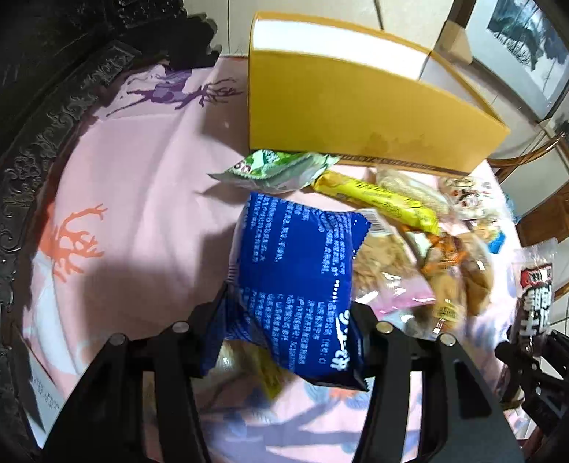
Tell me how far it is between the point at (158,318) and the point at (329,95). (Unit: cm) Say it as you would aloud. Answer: Twenty-three centimetres.
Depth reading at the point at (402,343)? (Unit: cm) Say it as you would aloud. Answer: Six centimetres.
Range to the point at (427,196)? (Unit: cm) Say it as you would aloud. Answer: Twenty-one centimetres.
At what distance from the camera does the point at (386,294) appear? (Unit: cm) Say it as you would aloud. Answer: Thirteen centimetres.
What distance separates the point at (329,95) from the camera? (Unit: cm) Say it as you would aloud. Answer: Fifteen centimetres.
